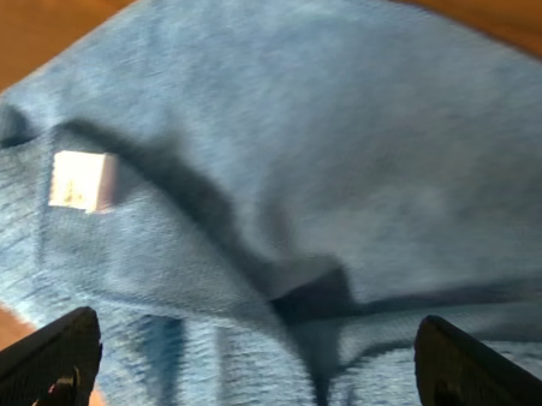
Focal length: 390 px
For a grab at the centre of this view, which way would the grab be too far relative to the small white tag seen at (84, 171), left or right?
right

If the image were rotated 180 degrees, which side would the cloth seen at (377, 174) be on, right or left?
left

